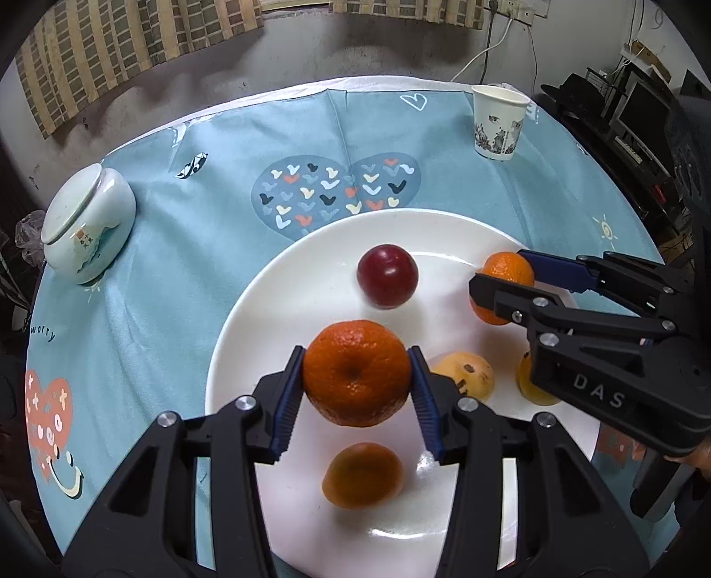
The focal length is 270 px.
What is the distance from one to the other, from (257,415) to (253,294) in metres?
0.097

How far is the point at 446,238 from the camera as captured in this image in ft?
0.622

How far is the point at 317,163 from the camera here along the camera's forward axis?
0.262 metres

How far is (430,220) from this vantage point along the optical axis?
18.8cm

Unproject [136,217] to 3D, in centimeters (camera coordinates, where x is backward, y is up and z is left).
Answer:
(-23.1, 7.4, 25.0)

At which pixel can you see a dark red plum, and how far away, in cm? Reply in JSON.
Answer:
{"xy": [388, 276], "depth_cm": 15.9}

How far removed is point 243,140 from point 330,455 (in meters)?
0.339

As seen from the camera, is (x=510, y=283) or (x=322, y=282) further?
(x=322, y=282)

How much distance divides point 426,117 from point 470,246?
0.228m

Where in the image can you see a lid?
[69,202]

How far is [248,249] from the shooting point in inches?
8.32

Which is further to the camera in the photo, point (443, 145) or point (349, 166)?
point (443, 145)

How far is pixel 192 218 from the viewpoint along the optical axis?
0.225 m

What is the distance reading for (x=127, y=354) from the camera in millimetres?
156

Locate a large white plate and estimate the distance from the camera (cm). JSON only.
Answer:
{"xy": [276, 285], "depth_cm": 16.6}

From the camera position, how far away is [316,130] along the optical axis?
28.8cm

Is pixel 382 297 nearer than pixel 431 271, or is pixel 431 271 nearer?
pixel 382 297

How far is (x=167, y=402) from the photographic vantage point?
0.479 feet

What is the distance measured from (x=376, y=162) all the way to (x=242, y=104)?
26.6cm

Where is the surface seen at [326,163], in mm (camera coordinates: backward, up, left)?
(-262, 122, 29)

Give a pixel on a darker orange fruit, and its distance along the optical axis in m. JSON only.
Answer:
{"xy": [357, 373], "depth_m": 0.094}
